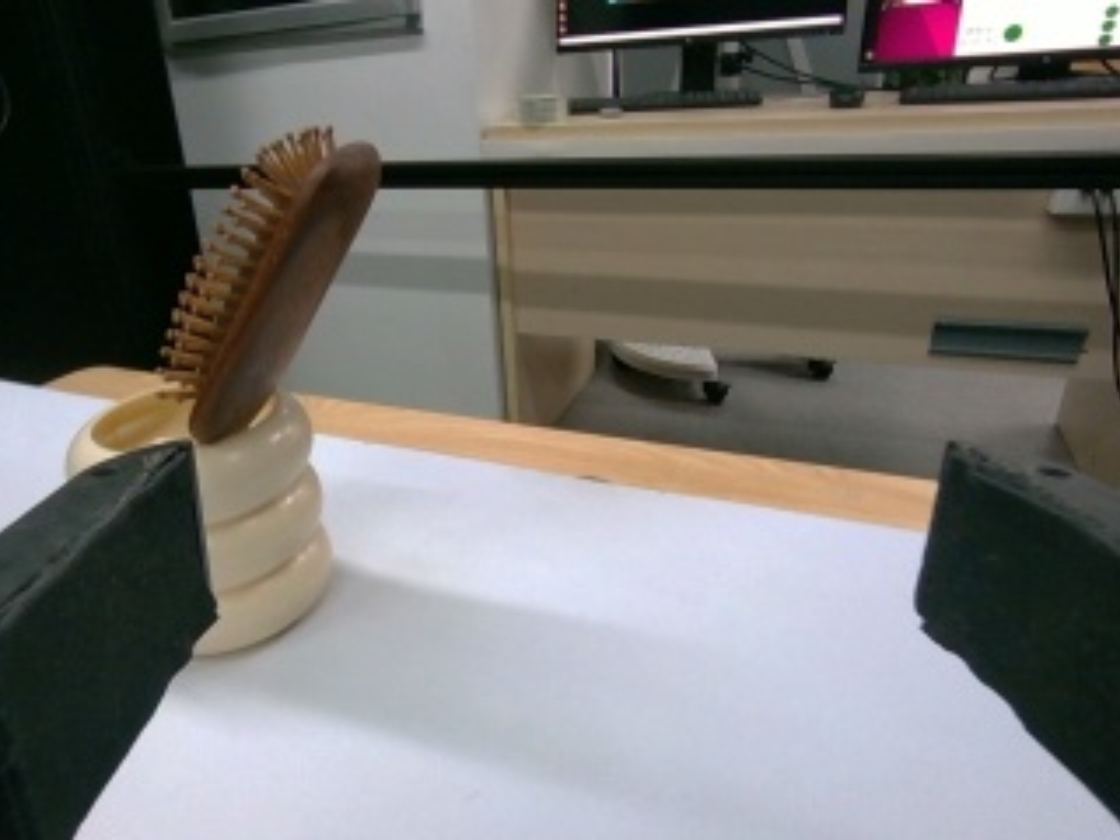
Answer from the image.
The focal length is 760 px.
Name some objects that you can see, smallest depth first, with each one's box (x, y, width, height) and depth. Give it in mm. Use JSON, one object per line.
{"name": "brown wooden hairbrush", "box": [161, 130, 221, 314], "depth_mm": 263}
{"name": "black computer mouse", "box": [830, 88, 34, 20], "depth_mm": 1288}
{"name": "black keyboard", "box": [567, 88, 196, 28], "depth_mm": 1541}

